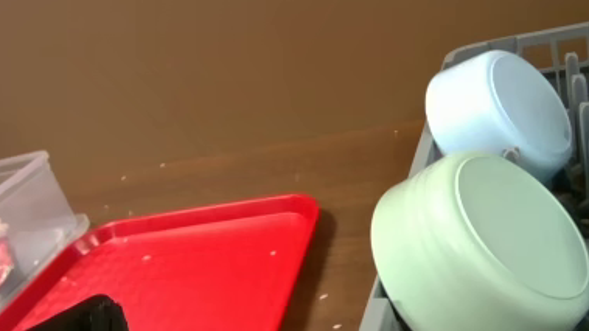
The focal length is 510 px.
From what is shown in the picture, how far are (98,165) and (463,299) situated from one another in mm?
706

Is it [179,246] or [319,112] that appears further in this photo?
[319,112]

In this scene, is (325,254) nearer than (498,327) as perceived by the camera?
No

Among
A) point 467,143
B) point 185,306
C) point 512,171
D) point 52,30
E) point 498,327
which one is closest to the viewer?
point 498,327

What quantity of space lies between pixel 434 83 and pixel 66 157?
64.8cm

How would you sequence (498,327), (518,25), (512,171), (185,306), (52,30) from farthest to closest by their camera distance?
(52,30)
(518,25)
(185,306)
(512,171)
(498,327)

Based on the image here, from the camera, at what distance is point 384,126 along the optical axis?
0.629 m

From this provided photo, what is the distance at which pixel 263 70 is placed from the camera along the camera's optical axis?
2.129 ft

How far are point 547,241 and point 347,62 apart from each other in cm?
41.5

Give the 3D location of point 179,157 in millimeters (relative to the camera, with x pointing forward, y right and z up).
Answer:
(761, -164, 12)

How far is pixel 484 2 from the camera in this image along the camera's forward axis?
527 mm

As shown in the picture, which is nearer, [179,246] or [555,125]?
[555,125]

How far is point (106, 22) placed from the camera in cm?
67.8

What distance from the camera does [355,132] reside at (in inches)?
25.35

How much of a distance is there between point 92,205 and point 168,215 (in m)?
0.200

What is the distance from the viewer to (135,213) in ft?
2.136

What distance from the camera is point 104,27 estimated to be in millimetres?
682

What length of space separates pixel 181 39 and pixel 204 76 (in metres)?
0.055

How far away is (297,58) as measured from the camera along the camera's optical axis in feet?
2.054

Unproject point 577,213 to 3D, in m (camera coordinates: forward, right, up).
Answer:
(0.339, 0.202, -0.035)

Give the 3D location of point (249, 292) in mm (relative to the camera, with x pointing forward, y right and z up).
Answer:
(430, -35, -105)

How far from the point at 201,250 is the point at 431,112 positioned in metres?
0.276

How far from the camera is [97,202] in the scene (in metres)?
0.725
